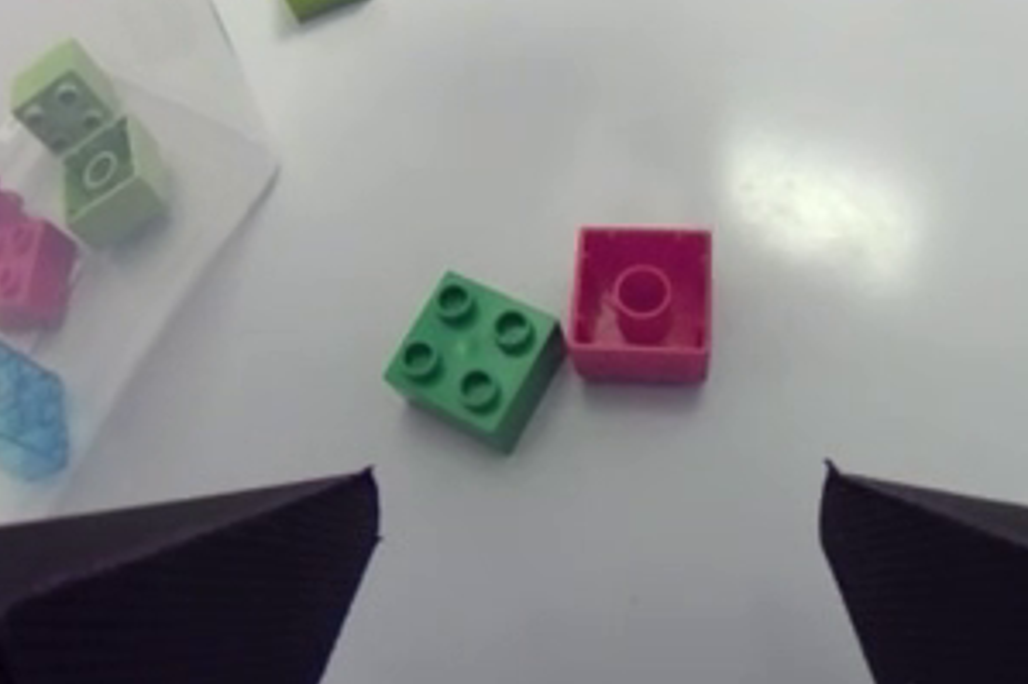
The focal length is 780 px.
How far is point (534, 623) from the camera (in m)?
0.169
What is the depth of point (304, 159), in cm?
23.3
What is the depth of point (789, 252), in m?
0.204
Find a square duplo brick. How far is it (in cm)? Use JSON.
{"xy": [5, 386], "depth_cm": 15.5}
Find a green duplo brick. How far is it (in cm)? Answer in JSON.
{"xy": [479, 352], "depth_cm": 17.8}
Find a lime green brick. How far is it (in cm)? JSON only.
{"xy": [115, 170], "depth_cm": 16.7}
